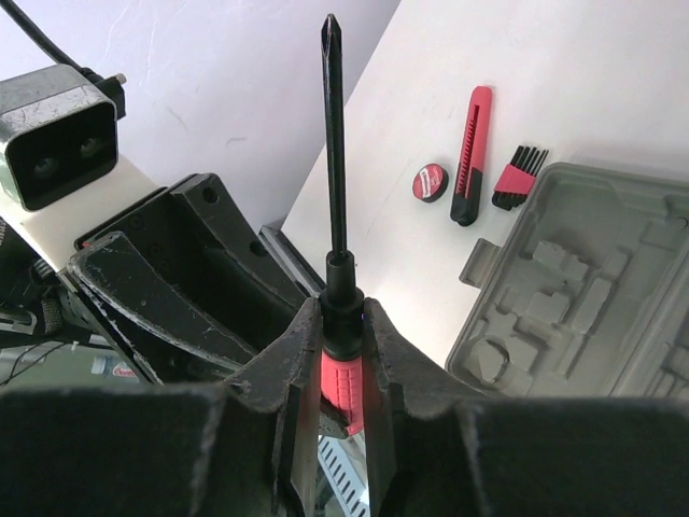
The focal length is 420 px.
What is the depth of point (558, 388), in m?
0.304
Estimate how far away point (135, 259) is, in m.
0.163
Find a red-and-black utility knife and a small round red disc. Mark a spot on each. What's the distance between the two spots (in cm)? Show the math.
Red-and-black utility knife: at (472, 158), depth ~ 42.4 cm
Small round red disc: at (432, 180), depth ~ 46.2 cm
Difference in the image plane ~ 3.6 cm
Depth difference = 46.2 - 42.4 = 3.8 cm
Straight-line distance = sqrt(difference in the image plane**2 + depth difference**2) = sqrt(3.6**2 + 3.8**2) = 5.2 cm
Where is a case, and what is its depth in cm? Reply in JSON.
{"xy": [579, 311], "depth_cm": 30.0}
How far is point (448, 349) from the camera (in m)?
0.395
